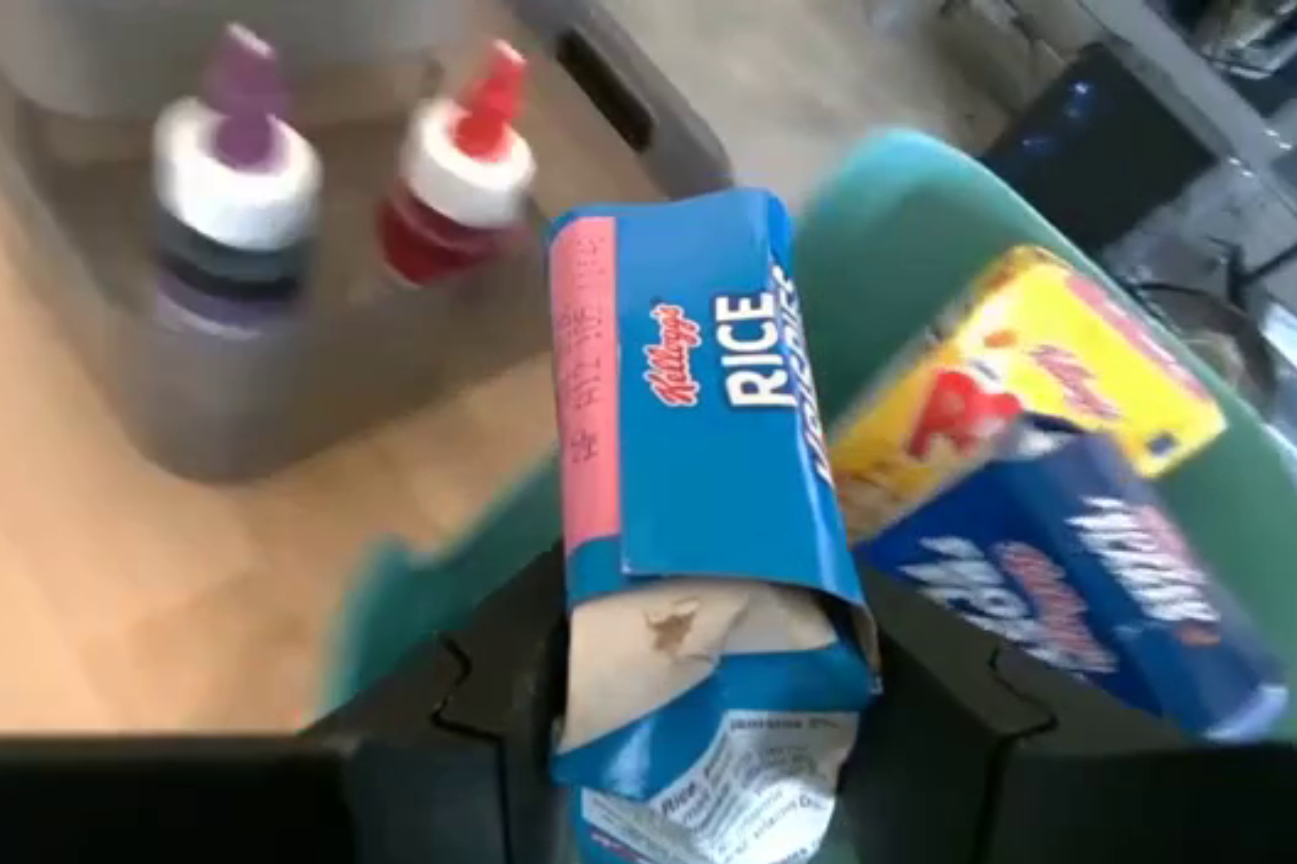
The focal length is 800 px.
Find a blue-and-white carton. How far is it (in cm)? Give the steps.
Pixel: (724, 685)
Endpoints: (567, 539), (845, 536)
Size in pixels = sqrt((845 - 567)**2 + (539 - 536)**2) = 278 px
Physical size ~ 2.7 cm
Depth = focal length * physical size / size in pixels = 800 * 2.7 / 278 = 7.8 cm
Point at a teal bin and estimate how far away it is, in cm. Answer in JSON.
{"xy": [911, 217], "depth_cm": 26.4}
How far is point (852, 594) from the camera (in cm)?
7.4
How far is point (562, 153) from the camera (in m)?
0.321
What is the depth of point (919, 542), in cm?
19.6
